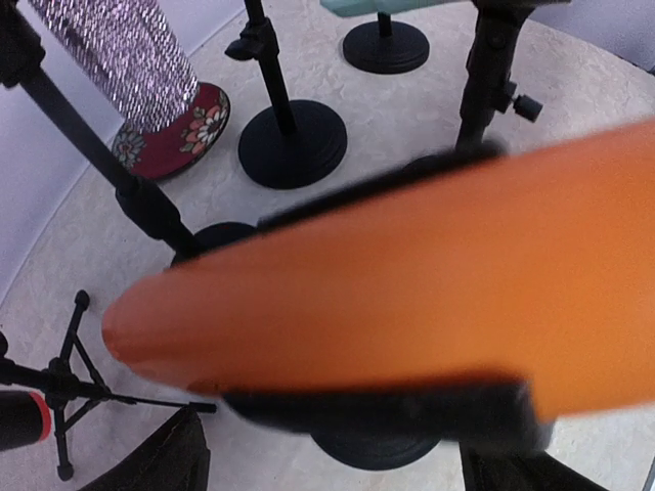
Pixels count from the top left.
Question: I'm aiming for the tripod at pixel (57, 383): left or right from here?
Answer: left

Question: what's the forward distance to the tripod at pixel (57, 383) from the fingertips along the gripper's pointing direction
No need to be exact.
Answer: 0.08 metres

